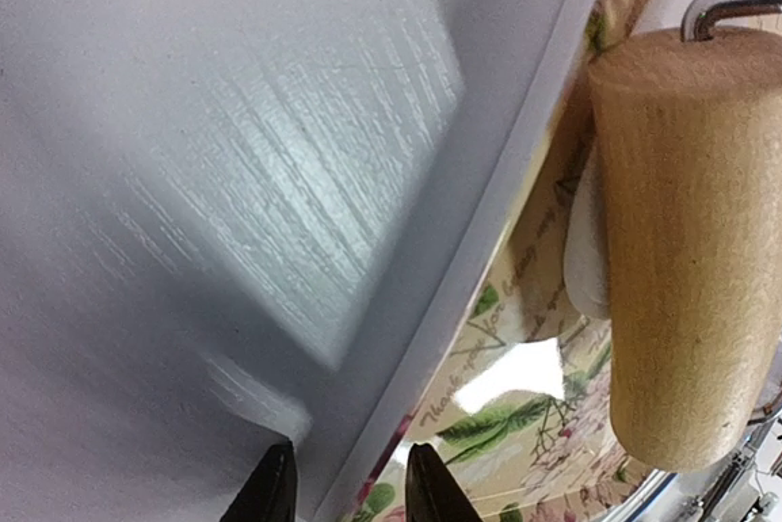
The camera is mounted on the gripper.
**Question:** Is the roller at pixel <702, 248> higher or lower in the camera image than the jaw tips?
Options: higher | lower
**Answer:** higher

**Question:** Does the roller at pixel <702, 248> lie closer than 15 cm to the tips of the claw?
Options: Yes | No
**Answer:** Yes

